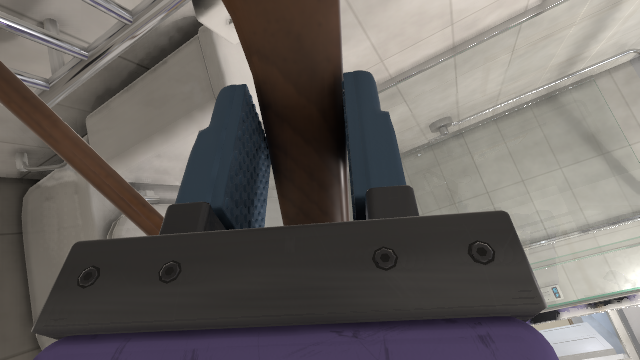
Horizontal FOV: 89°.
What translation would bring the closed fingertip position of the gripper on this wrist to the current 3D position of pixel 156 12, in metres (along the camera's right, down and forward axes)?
(-0.192, -0.179, 0.270)

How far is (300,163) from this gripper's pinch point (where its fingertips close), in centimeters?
1.8

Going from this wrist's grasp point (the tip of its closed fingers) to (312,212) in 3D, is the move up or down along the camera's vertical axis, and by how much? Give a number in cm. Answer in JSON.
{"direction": "down", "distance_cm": 3.8}

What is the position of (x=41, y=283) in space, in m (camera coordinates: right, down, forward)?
(-0.697, 0.259, 0.824)

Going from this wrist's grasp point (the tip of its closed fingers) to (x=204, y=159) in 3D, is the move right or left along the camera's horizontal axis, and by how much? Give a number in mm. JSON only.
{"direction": "left", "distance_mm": 26}

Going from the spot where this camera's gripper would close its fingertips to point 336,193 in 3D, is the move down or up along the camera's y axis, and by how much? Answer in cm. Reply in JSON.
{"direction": "down", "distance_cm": 3.0}

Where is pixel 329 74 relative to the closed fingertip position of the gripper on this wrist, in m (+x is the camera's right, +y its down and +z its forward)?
(0.010, -0.013, -0.013)

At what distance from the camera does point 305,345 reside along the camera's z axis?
55mm

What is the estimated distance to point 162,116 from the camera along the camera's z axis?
59.8cm

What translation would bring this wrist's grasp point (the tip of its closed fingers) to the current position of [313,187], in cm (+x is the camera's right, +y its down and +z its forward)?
(0.4, 2.7, 0.8)

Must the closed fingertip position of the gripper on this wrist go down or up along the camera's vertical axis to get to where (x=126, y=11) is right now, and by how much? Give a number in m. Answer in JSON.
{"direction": "up", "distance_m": 0.179}

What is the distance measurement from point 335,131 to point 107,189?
0.10m

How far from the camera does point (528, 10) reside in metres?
0.92

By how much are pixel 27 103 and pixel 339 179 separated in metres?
0.13

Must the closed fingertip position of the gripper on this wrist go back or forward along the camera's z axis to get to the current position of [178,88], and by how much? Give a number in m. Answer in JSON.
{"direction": "forward", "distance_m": 0.457}

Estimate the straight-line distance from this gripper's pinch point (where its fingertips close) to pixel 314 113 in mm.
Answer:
8

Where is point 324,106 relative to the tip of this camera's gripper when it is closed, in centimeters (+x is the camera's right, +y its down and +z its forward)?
(0.8, -0.3, -0.8)

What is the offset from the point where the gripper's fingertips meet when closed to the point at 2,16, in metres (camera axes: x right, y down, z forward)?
(-0.337, -0.153, 0.227)

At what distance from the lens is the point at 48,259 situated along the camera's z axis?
0.81m

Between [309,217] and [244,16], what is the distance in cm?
8.1
